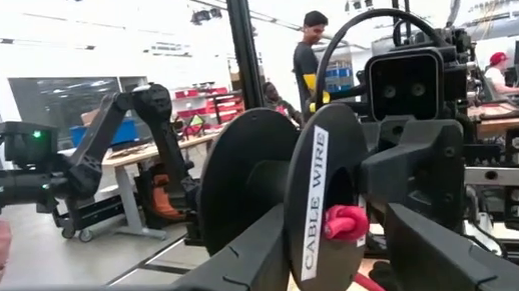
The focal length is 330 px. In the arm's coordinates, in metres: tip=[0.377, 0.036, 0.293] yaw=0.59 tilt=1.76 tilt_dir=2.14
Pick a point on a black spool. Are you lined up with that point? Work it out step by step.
Black spool: at (320, 212)
Spot straight below the gripper: (337, 220)
Error right in the picture ≈ -0.006 m
Error up in the picture ≈ -0.007 m, after correcting for the viewing angle (in raw pixels, the point is above the landing spot)
Picture right, in the arm's axes = (cos(yaw), sin(yaw)) = (cos(0.59), sin(0.59)) = (0.831, 0.556)
Picture up, in the arm's axes = (-sin(yaw), cos(yaw)) = (-0.556, 0.831)
Move = error right × picture right + error up × picture up = -0.006 × (0.831, 0.556) + (-0.007) × (-0.556, 0.831) = (-0.001, -0.009) m
Target = tip + move = (0.377, 0.036) + (-0.001, -0.009) = (0.376, 0.027) m
Distance to move = √((-0.001)² + (-0.009)²) = 0.009 m
Lined up (within 0.02 m)? 0.009 < 0.02, so yes
